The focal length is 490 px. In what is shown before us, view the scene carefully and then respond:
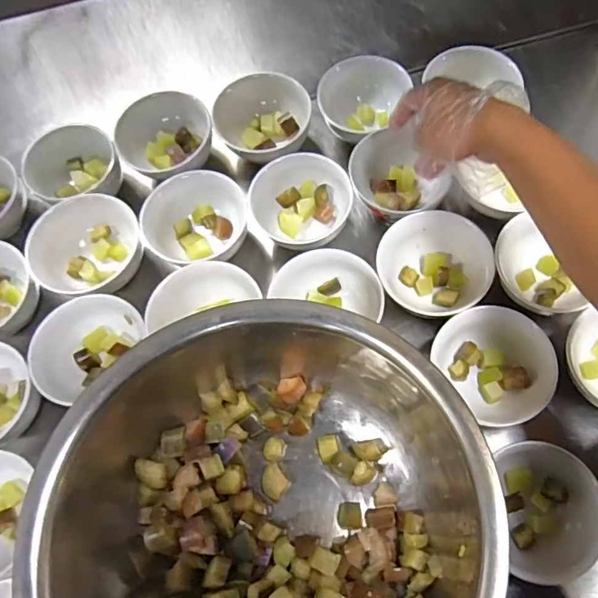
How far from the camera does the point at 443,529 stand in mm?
382

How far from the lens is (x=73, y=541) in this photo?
1.252ft

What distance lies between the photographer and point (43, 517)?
1.210 ft

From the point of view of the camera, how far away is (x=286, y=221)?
2.020 ft

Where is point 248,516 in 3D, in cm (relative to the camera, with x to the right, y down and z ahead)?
(-4.1, 19.4, 42.6)

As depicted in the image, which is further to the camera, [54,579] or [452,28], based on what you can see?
[452,28]

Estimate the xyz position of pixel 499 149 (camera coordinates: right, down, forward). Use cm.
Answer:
(16.3, -11.7, 38.7)

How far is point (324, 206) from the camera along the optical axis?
23.99 inches

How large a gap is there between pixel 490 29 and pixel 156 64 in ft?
1.611

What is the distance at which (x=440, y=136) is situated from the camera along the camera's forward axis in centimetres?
43.1

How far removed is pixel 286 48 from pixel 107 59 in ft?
0.884

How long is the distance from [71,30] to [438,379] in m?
0.808

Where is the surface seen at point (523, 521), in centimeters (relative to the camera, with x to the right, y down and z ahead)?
(21.6, 21.4, 42.5)

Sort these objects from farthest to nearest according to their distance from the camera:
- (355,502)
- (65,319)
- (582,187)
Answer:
(65,319), (355,502), (582,187)

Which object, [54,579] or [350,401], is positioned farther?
[350,401]

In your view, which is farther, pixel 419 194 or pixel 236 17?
pixel 236 17

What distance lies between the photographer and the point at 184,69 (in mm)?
779

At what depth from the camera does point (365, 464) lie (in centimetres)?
42.7

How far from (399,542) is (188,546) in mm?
174

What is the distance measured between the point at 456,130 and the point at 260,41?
46.0 centimetres

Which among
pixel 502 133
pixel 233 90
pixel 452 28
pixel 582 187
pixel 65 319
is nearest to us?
pixel 582 187

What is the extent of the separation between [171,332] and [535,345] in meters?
0.342

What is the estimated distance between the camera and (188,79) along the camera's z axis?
0.766 metres
